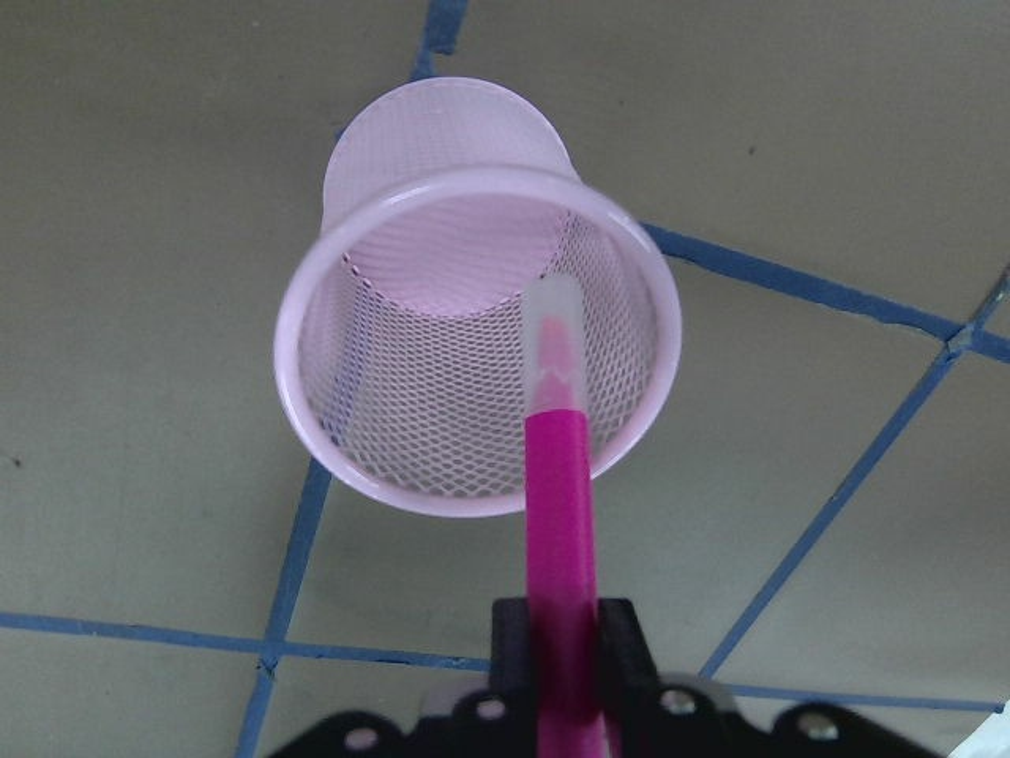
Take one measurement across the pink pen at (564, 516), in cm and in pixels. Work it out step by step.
Actual span ≈ 1.4 cm
Edges: (525, 519), (592, 515)
Span in the image = √((592 - 525)² + (519 - 515)²) = 67 px
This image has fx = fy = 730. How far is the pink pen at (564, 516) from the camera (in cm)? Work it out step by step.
Depth = focal length × actual span / span in the image = 730 × 1.4 / 67 = 15.3 cm
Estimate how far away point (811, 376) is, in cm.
30.5
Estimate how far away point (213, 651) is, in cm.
35.0
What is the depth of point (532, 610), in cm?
14.5
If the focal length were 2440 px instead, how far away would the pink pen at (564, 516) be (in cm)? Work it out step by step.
Depth = focal length × actual span / span in the image = 2440 × 1.4 / 67 = 51.0 cm
